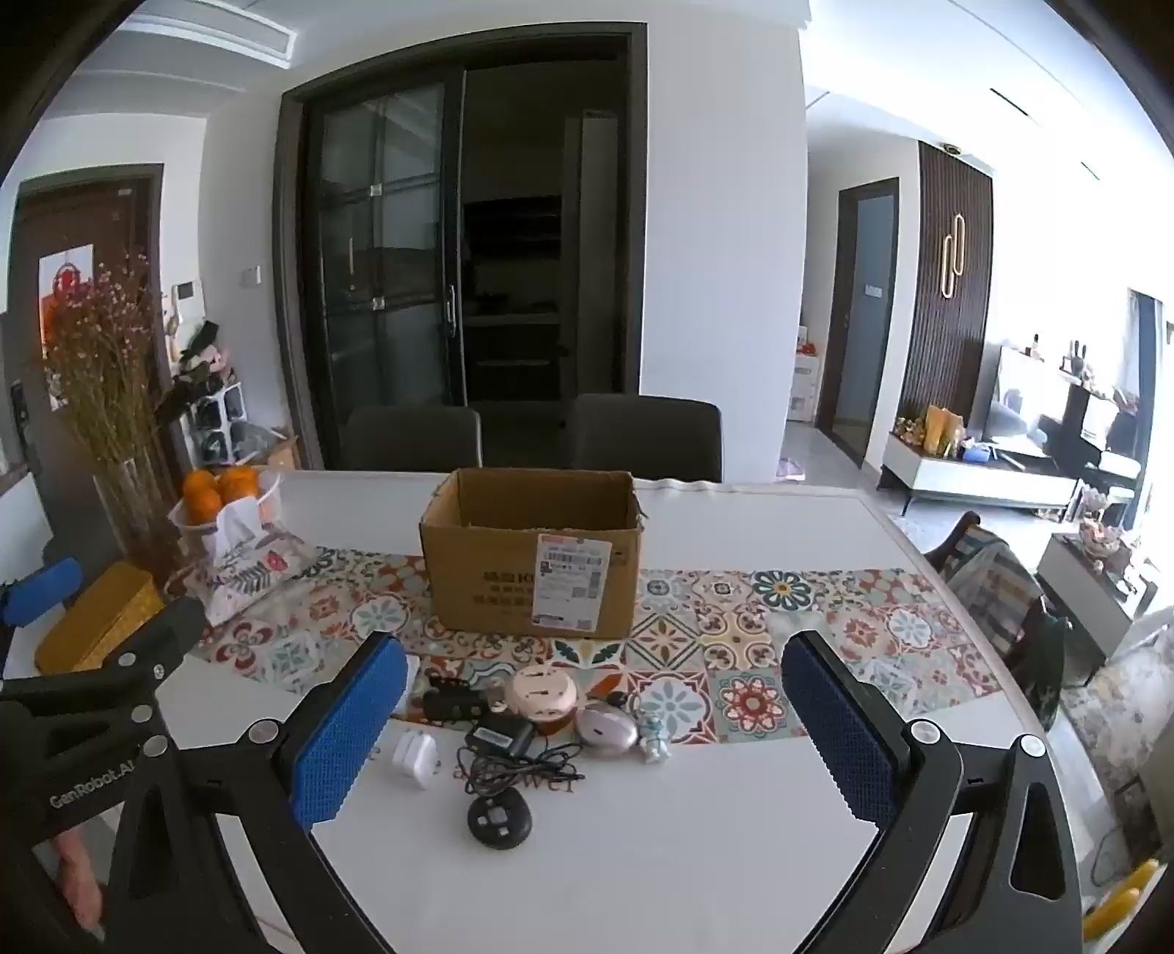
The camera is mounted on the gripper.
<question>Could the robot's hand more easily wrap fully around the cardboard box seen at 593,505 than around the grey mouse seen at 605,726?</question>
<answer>no</answer>
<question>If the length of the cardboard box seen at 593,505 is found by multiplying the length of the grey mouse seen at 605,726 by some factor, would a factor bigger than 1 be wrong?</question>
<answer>no</answer>
